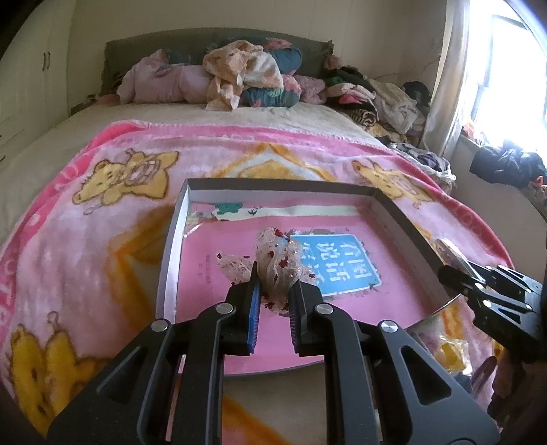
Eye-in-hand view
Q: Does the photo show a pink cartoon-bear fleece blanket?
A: yes
